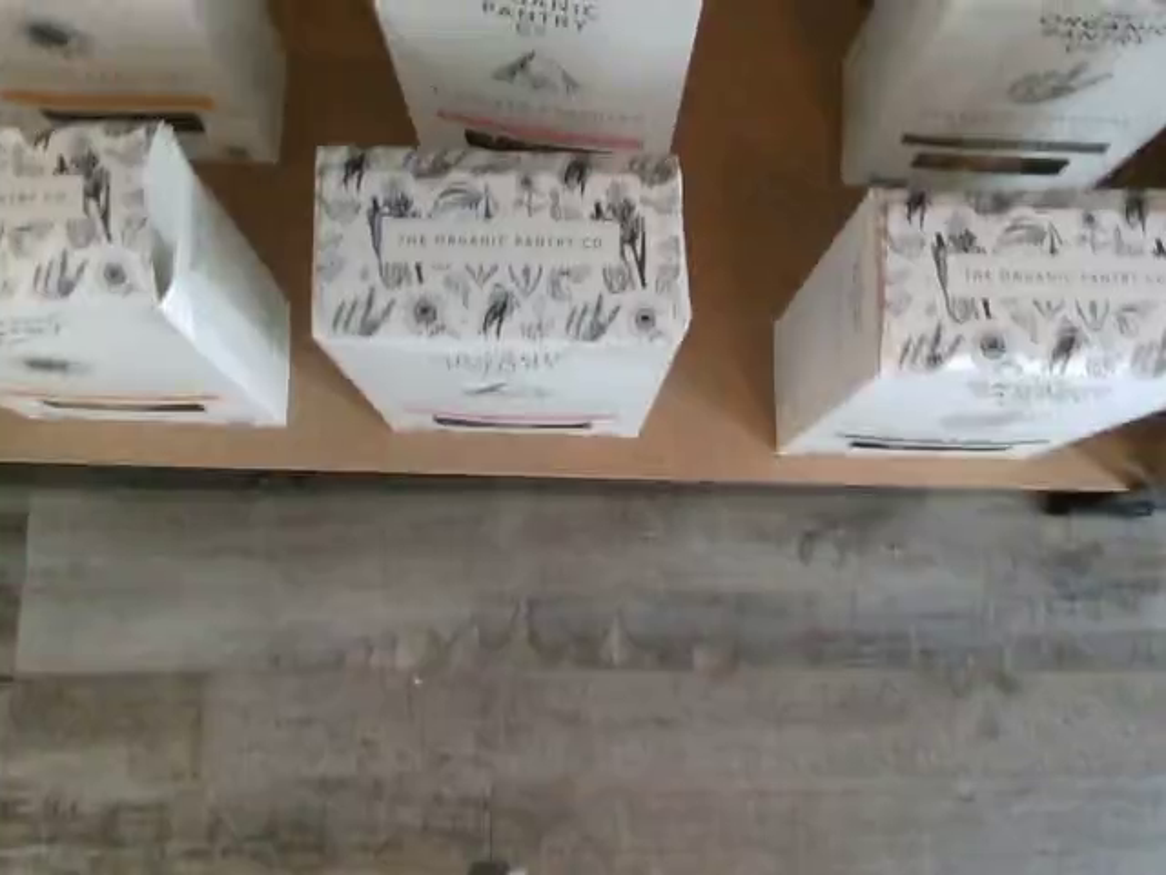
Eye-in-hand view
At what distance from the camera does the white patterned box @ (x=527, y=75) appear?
0.445 m

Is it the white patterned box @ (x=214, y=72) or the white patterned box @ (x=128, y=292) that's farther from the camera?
The white patterned box @ (x=214, y=72)

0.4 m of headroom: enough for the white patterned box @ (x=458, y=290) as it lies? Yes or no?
Yes

